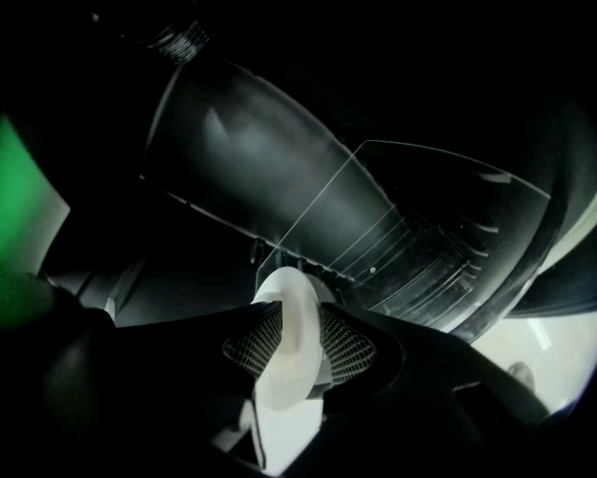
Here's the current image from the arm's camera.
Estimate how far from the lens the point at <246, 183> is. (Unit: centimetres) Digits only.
26.4
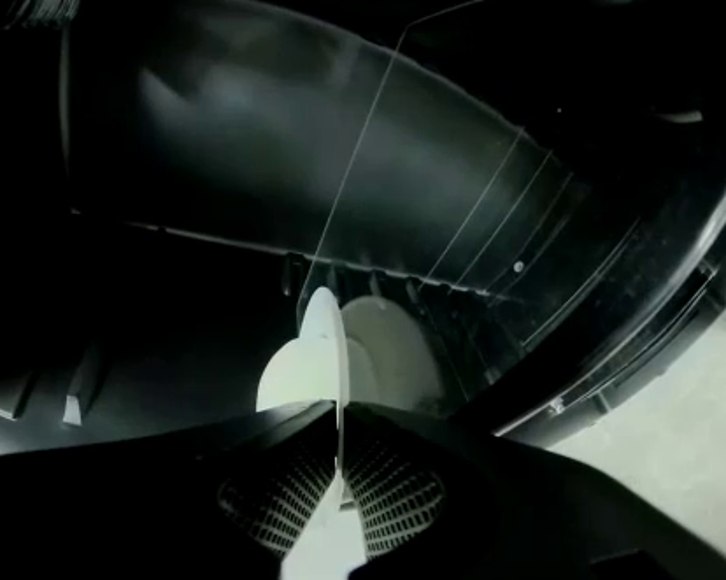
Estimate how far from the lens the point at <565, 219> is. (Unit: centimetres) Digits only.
42.6
